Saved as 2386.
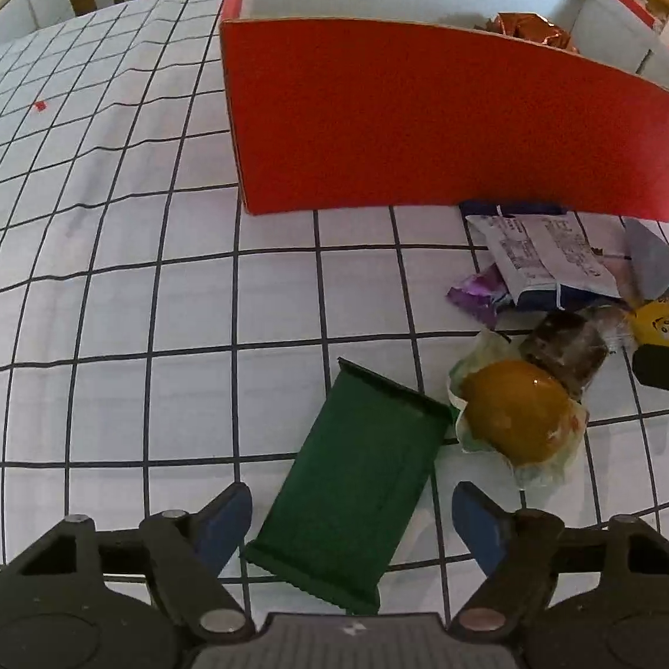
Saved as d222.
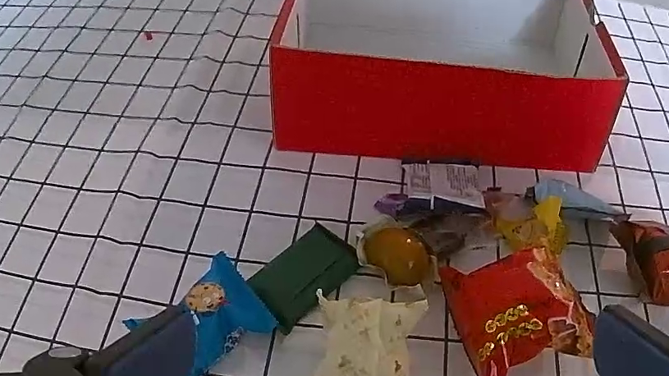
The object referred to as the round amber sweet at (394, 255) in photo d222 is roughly 2.1 in long.
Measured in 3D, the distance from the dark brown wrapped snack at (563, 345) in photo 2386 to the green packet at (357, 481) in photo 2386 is 4.0 in.
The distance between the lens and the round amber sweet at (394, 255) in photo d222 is 16.4 in.
